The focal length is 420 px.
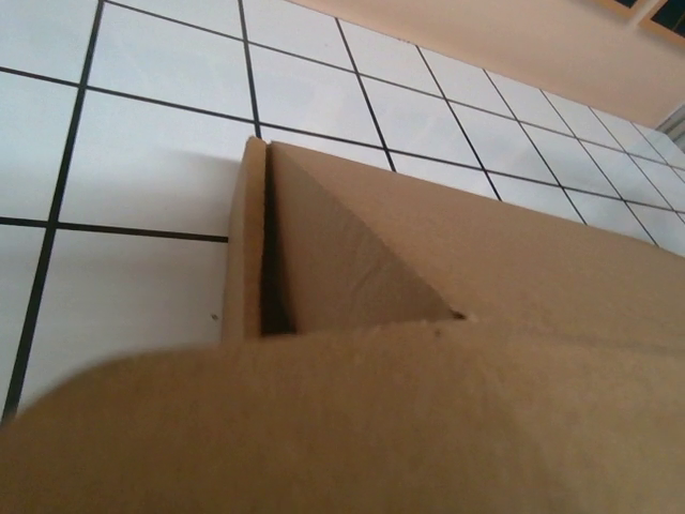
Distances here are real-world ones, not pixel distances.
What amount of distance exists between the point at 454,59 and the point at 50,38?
17.31 inches

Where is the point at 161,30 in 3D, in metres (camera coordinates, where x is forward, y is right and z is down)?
(0.296, -0.127, -0.162)

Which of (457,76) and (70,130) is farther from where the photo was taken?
(457,76)

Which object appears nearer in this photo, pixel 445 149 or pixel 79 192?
pixel 79 192

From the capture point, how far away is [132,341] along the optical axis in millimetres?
167

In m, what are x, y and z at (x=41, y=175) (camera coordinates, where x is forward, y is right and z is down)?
(0.193, -0.138, -0.039)

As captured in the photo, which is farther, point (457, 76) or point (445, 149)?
point (457, 76)

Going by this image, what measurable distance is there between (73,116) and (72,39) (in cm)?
7.1

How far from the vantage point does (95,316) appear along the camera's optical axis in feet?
0.546

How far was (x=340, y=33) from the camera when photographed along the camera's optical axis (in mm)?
410

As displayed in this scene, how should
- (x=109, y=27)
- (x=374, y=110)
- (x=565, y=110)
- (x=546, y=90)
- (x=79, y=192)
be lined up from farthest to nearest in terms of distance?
(x=546, y=90), (x=565, y=110), (x=374, y=110), (x=109, y=27), (x=79, y=192)

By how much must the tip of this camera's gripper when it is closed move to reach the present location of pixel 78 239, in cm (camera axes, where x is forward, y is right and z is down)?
(8.9, -11.5, -4.3)

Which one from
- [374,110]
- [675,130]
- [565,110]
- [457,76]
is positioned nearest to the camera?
[374,110]

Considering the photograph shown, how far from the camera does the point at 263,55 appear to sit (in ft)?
1.085

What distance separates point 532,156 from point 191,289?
1.205 ft

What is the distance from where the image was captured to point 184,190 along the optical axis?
8.71 inches

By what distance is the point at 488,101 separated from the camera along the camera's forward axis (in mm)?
460

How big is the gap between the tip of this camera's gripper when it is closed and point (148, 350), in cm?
10.7

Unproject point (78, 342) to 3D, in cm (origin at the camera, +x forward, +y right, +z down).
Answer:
(15.9, -9.9, 3.1)

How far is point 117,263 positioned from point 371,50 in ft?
1.103

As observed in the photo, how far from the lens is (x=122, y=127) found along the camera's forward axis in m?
0.229

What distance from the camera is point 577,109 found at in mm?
570

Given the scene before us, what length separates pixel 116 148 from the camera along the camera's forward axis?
21.9cm

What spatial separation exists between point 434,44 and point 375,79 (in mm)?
179

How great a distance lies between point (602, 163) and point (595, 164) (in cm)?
1.7

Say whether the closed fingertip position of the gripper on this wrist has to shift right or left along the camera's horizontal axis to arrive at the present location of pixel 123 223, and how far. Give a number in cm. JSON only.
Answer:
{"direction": "left", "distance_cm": 10.2}
